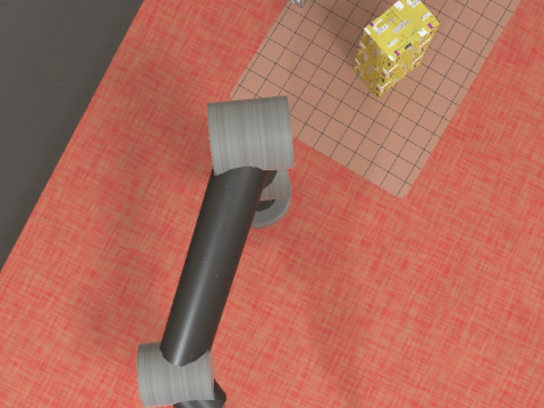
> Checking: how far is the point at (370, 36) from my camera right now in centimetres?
Approximately 117 cm
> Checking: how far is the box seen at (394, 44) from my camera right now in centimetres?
Approximately 117 cm
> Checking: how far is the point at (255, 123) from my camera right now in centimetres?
Approximately 88 cm
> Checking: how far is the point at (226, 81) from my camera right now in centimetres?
Approximately 134 cm
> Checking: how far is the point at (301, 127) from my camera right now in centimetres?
Approximately 132 cm
